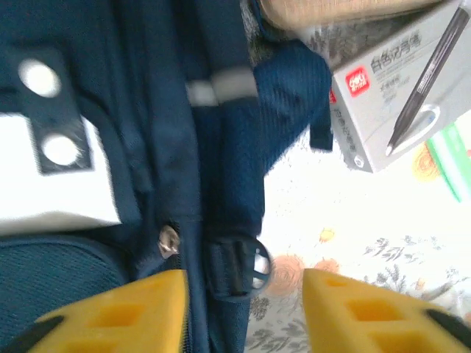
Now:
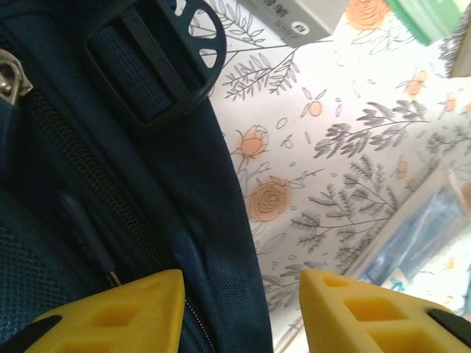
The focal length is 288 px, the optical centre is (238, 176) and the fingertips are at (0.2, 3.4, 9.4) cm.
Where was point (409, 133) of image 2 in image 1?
[432, 260]
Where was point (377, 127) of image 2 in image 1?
[410, 248]
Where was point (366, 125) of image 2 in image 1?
[403, 244]
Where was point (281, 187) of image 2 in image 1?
[335, 267]
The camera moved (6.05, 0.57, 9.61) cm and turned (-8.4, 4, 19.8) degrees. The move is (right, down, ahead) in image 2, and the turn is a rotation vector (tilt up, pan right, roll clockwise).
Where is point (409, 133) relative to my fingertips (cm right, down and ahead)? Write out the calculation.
Match in image 1: (432, 260)
Lens distortion: small, but the parallax is too slight for a reliable depth
Depth ≈ 21.9 cm
Right of the camera ≈ 13.2 cm
Down from the camera ≈ -3.4 cm
Offset = (right, down, depth) - fingertips = (13.2, -3.4, 21.9) - (0.2, 3.4, 9.4) = (13.0, -6.8, 12.5) cm
Between the fingers? no
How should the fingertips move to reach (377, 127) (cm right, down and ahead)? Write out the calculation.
Match in image 1: (410, 248)
Lens distortion: small
With the camera's turn undone = (410, 248) rotated by (8.4, -4, -19.8) degrees = (389, 148)
Shift in y = 148 - 127 = 21 px
Pixels from centre = 148 - 176 = -28 px
Depth = (focal length * move down - pixels from centre * move ahead) / shift = (288 * 0.57 - (-28) * 9.61) / 21 = (164.16 - (-269.08)) / 21 = 433.24 / 21 = 20.6 cm
Right of the camera ≈ 10.1 cm
Down from the camera ≈ -3.6 cm
Offset = (right, down, depth) - fingertips = (10.1, -3.6, 20.6) - (0.2, 3.4, 9.4) = (9.9, -7.0, 11.2) cm
Between the fingers? no
